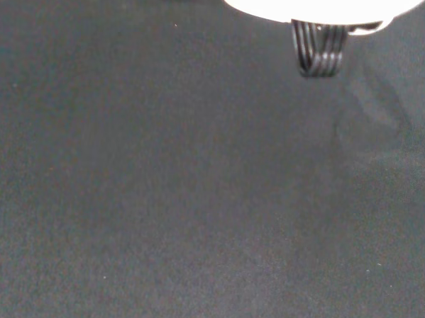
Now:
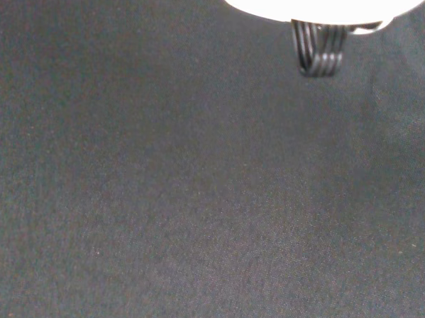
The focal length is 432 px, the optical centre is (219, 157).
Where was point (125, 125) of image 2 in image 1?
[130, 166]
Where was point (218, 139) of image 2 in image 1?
[209, 176]
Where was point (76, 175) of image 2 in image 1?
[88, 209]
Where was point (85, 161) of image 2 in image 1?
[96, 196]
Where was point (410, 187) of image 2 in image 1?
[373, 213]
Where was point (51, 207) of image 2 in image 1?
[66, 238]
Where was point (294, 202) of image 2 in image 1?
[276, 228]
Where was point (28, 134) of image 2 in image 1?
[48, 175]
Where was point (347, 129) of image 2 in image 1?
[317, 166]
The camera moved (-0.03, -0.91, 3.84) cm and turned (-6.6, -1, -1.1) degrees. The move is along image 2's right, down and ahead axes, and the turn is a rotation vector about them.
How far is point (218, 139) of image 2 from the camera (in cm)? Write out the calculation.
Same point in image 1: (209, 176)
Lens distortion: small
Without the rotation = (209, 176) rotated by (6.6, 1, 1.1) degrees = (217, 126)
Shift in y = 126 - 139 = -13 px
Pixels from centre = 126 - 157 = -31 px
Depth = (focal length × move down - pixels from centre × move ahead) / shift = (432 × (-0.91) - (-31) × 3.84) / (-13) = (-393.12 - (-119.04)) / (-13) = -274.08 / (-13) = 21.1 cm
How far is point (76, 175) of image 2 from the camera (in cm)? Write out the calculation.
Same point in image 1: (88, 209)
Lens distortion: small
Without the rotation = (88, 209) rotated by (6.6, 1, 1.1) degrees = (97, 156)
Shift in x = 97 - 76 = 21 px
Pixels from centre = 97 - 219 = -122 px
Depth = (focal length × move right - pixels from centre × move ahead) / shift = (432 × (-0.03) - (-122) × 3.84) / 21 = (-12.96 - (-468.48)) / 21 = 455.52 / 21 = 21.7 cm
